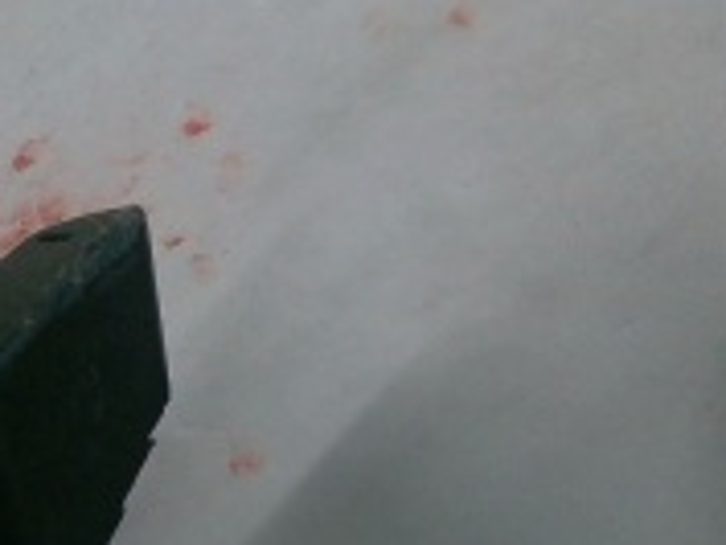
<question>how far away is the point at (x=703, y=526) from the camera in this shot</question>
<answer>Approximately 10 cm.</answer>
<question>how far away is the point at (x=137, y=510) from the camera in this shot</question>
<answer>Approximately 12 cm.</answer>
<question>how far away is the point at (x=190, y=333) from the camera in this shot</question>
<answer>Approximately 13 cm.</answer>
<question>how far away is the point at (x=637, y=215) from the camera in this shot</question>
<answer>Approximately 12 cm.</answer>
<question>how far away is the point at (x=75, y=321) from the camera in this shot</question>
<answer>Approximately 9 cm.</answer>
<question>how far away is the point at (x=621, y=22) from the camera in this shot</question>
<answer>Approximately 13 cm.</answer>
